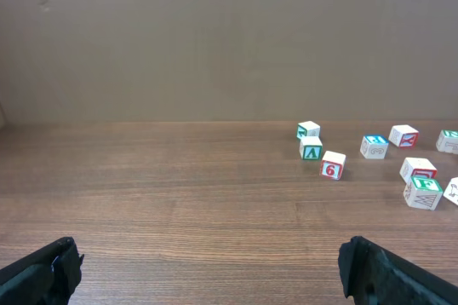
Q: Suppose you drive the end effector forward by 40 centimetres. Would you still come up short of the animal cube at pixel (422, 192)? (yes/no)
A: No.
Q: Tell me the sideways distance I'd have to cover to line up with the bee-and-Y cube at pixel (416, 167). [cm] No need to be exact. Spell it out.
A: Right: twenty-nine centimetres.
Q: gripper pushed 40 centimetres where it points... still short of the bee-and-Y cube at pixel (416, 167)? (yes/no)
A: No.
Q: How much lateral travel brings the tool tip in line with the animal cube at pixel (422, 192)? [cm] No need to be exact. Spell it out.
A: Right: twenty-six centimetres.
